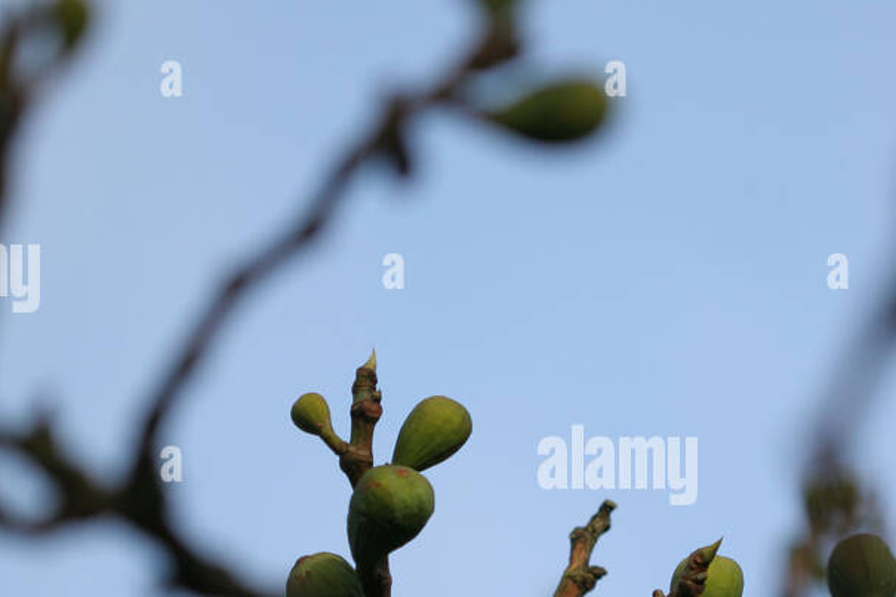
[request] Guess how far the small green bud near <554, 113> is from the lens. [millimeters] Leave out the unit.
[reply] 629
